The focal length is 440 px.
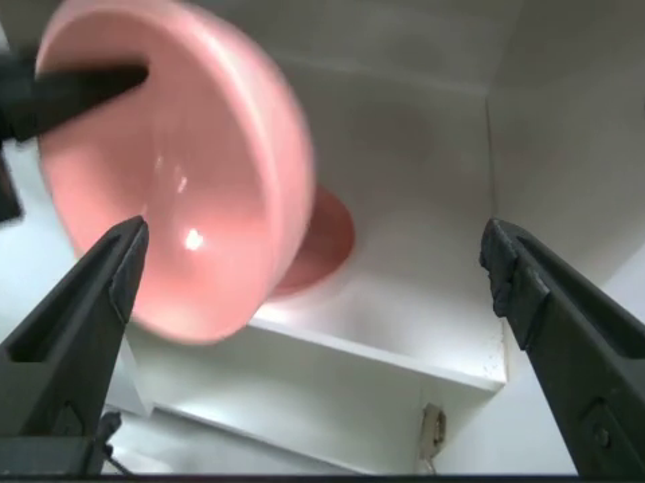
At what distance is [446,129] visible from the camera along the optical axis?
56.9 centimetres

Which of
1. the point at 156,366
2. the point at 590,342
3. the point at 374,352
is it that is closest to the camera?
the point at 590,342

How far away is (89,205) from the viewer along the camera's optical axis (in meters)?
0.22

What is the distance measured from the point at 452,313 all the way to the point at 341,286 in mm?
99

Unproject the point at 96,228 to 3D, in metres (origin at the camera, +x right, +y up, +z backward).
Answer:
(-0.123, 0.007, -0.228)

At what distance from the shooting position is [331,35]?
25.23 inches

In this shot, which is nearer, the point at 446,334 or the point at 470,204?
the point at 446,334

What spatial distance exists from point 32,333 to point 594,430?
0.10 meters

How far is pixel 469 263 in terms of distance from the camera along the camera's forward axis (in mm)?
428

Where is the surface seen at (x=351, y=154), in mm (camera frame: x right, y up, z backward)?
(34, 101, -518)

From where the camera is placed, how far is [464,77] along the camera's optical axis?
25.73 inches

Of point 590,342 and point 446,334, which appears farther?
point 446,334

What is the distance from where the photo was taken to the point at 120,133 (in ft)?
0.68

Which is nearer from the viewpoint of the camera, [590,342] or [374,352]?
[590,342]

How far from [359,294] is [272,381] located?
28.8cm

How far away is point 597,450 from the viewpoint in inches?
3.10

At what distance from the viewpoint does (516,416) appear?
328mm

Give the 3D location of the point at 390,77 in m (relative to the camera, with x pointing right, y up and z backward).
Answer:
(0.098, 0.237, -0.637)

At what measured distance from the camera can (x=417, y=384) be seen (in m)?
0.62

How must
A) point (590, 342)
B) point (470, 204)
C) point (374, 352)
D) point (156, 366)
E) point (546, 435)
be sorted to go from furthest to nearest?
point (156, 366), point (470, 204), point (374, 352), point (546, 435), point (590, 342)

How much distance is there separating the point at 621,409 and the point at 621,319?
0.066ft

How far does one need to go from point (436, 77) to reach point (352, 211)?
1.062 feet
